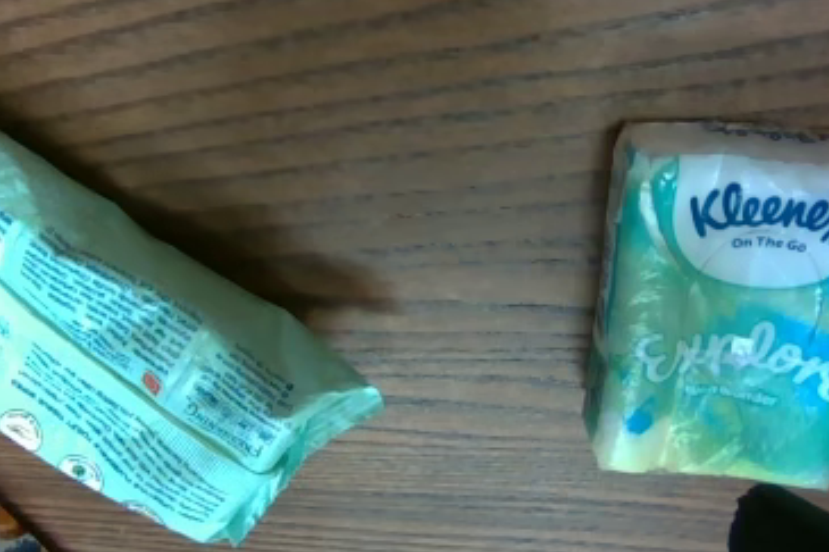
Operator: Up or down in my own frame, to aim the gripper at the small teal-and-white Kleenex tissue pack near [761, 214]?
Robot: Up.
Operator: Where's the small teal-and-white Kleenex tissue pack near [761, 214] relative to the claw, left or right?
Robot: Right.
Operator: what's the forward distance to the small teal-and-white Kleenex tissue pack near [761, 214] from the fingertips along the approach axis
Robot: About 0.053 m.
